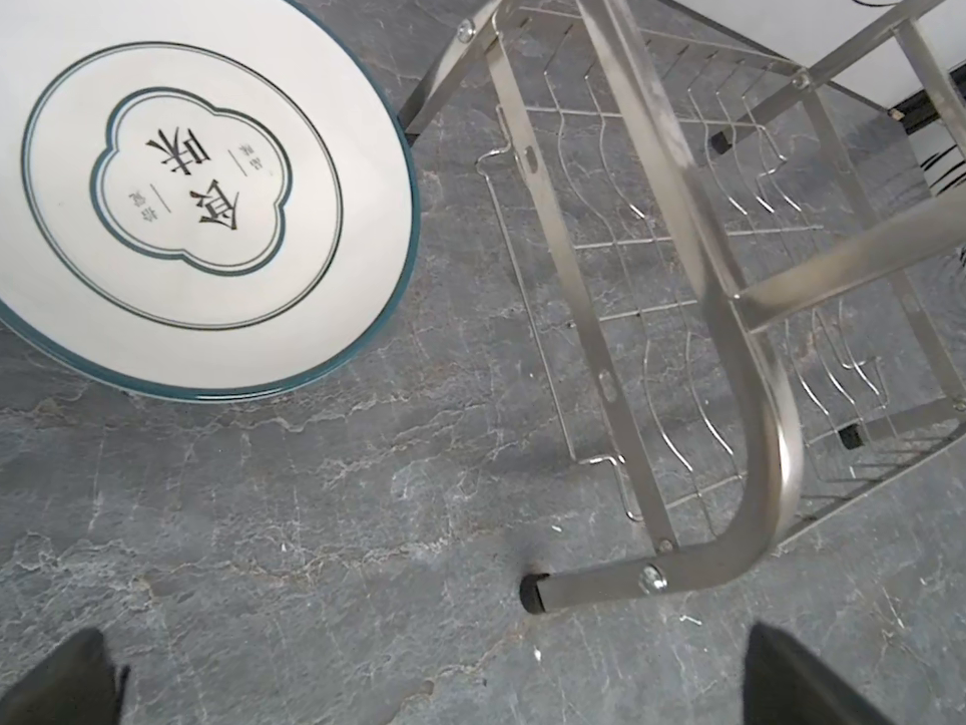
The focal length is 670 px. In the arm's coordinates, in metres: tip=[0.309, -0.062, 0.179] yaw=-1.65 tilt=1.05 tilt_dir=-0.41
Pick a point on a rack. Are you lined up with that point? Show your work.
Rack: pixel (751, 349)
Spot straight below the gripper: (173, 666)
Offset right in the picture ~ 0.125 m
Offset up in the picture ~ 0.077 m
Picture right, in the arm's axes = (cos(yaw), sin(yaw)) = (cos(-1.65), sin(-1.65)) = (-0.079, -0.997)
Picture up, in the arm's axes = (-sin(yaw), cos(yaw)) = (0.997, -0.079)
Move = offset right * picture right + offset up * picture up = 0.125 * (-0.079, -0.997) + 0.077 * (0.997, -0.079) = (0.067, -0.131) m
Goal = tip + move = (0.309, -0.062) + (0.067, -0.131) = (0.376, -0.193) m
Length of the move = sqrt(0.067**2 + (-0.131)**2) = 0.147 m
Lined up (within 0.02 m)? 0.147 >= 0.02, so no
